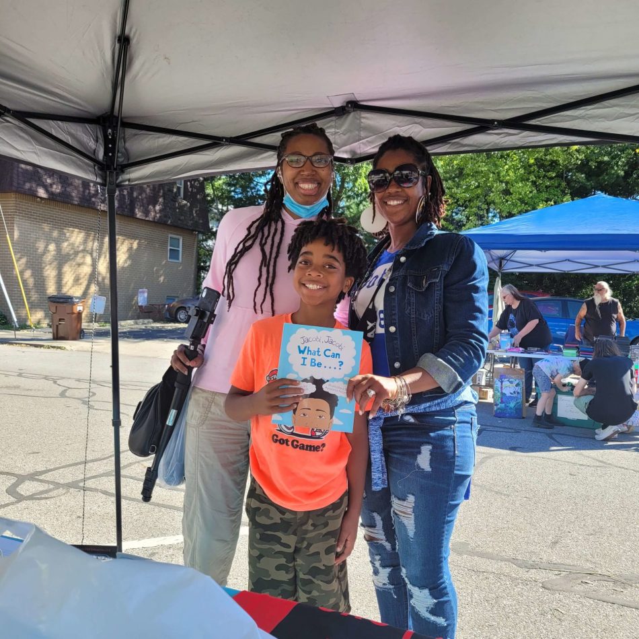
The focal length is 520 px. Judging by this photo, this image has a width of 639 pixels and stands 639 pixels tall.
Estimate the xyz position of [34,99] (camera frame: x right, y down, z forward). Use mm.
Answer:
(-1339, -1035, 2459)

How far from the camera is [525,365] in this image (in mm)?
8148

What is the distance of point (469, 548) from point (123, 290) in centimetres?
1797

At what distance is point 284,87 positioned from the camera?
7.68 ft

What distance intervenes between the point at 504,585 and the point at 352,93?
2782 millimetres

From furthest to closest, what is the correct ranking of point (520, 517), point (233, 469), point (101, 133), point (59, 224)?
point (59, 224)
point (520, 517)
point (101, 133)
point (233, 469)

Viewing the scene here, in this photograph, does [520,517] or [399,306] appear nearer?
[399,306]

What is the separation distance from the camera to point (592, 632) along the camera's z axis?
102 inches

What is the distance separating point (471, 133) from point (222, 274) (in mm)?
1531

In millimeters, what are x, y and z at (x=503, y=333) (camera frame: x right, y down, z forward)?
(2958, 222, 8414)

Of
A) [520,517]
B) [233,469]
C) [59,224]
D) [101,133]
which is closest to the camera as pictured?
[233,469]

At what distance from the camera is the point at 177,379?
2.12 meters

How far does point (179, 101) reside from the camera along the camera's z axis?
254cm

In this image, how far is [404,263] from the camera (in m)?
1.78

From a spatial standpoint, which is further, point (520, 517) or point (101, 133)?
point (520, 517)

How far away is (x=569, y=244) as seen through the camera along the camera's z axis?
7145 millimetres

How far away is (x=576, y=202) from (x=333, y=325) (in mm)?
8615

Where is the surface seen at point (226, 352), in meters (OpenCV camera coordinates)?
(-0.36, 0.13, 2.02)

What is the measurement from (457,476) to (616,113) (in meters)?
1.79

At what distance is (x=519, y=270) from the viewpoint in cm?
1190

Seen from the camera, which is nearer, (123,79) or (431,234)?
(431,234)

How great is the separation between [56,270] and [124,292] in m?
2.69

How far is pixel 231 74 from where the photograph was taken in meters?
2.21
